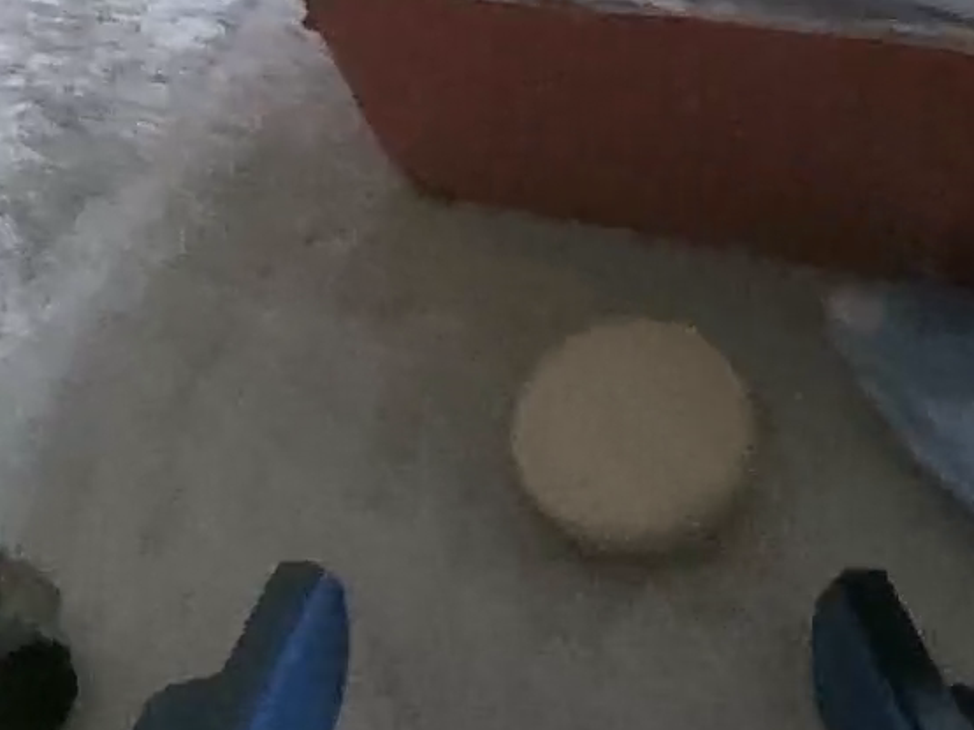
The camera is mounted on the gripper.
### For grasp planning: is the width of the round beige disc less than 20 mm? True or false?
False.

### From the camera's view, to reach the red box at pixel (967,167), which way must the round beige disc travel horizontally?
Right.

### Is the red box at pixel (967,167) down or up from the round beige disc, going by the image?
Up.

